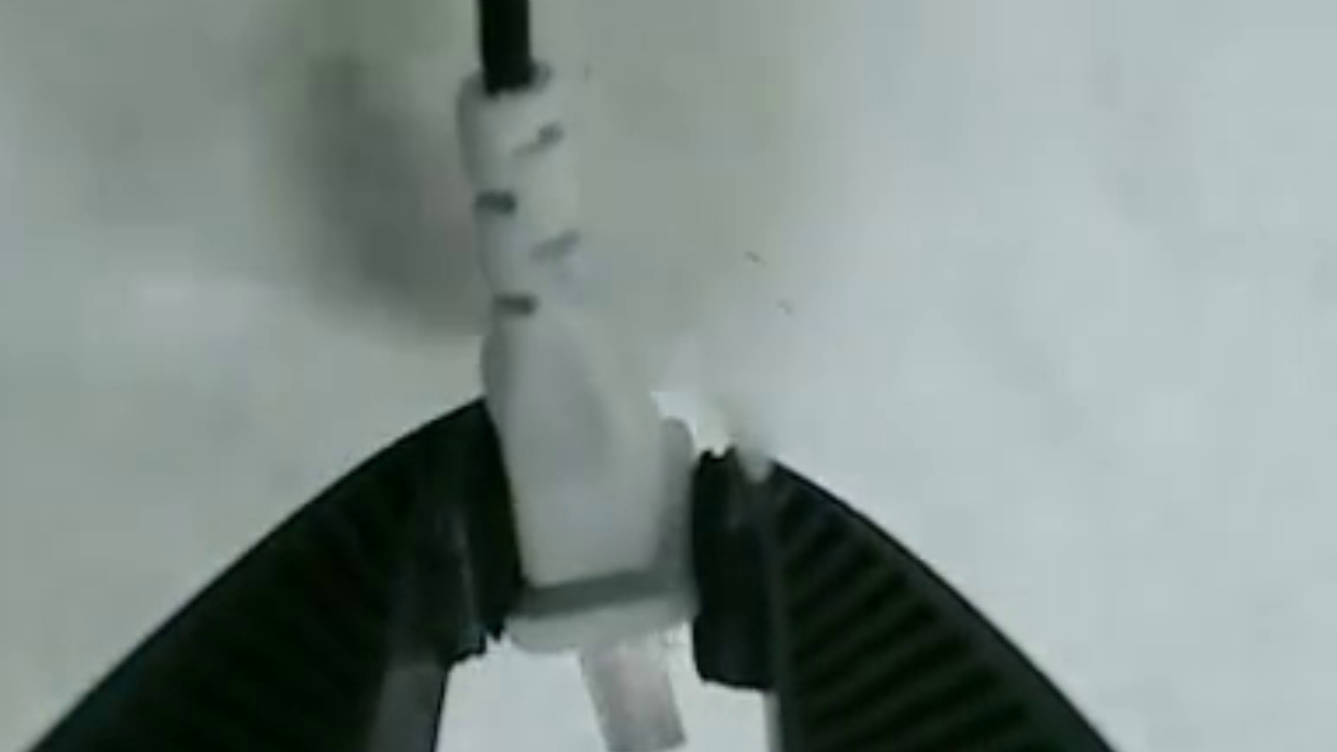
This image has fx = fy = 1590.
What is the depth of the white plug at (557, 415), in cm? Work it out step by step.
True size ≈ 1.2 cm
Edges: (495, 422), (655, 406)
Size in the image = sqrt((655 - 495)^2 + (422 - 406)^2) = 161 px
Distance = focal length * true size / size in the image = 1590 * 1.2 / 161 = 11.9 cm
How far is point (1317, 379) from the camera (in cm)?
13.6
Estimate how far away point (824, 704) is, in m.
0.10
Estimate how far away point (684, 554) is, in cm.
12.3
